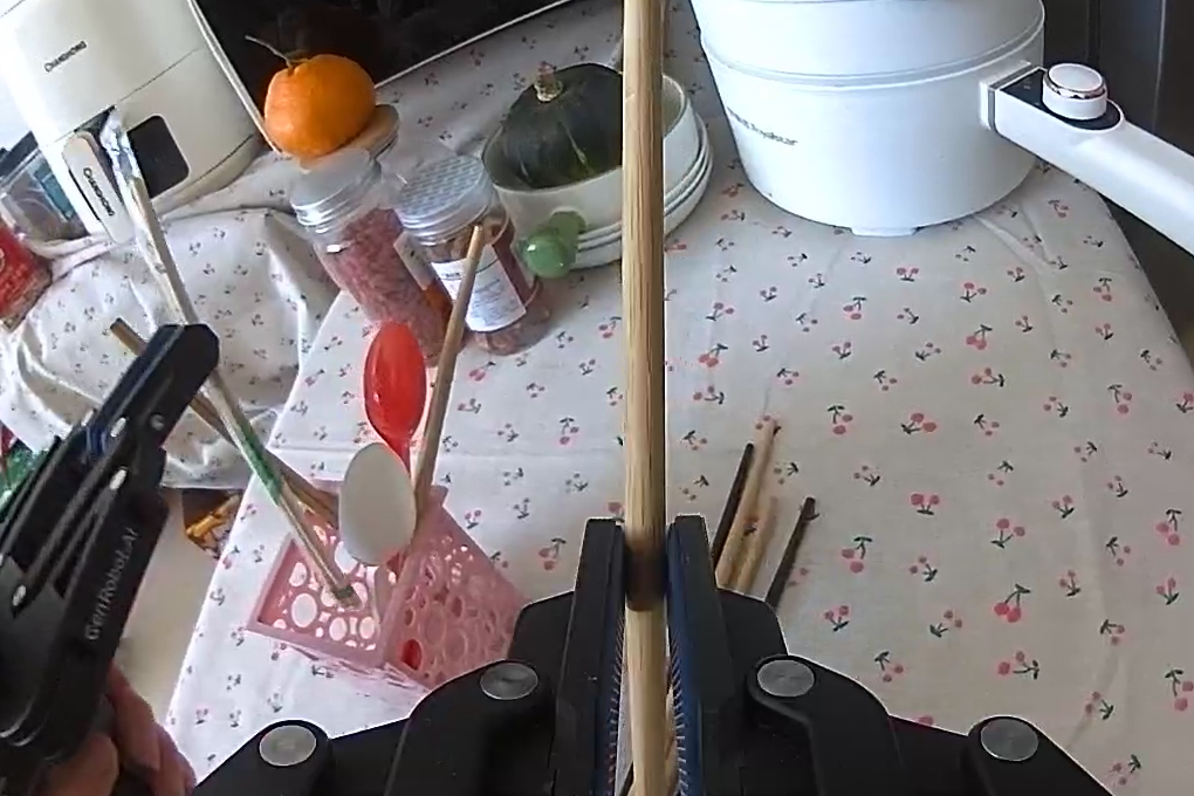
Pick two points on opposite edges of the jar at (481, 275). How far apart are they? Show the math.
True size ≈ 13.0 cm
Opposite edges: (428, 163), (518, 350)
Size in pixels = √((518 − 428)² + (350 − 163)²) = 208 px
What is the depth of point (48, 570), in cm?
13.9
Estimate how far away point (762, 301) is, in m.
0.427
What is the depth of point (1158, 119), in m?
0.411
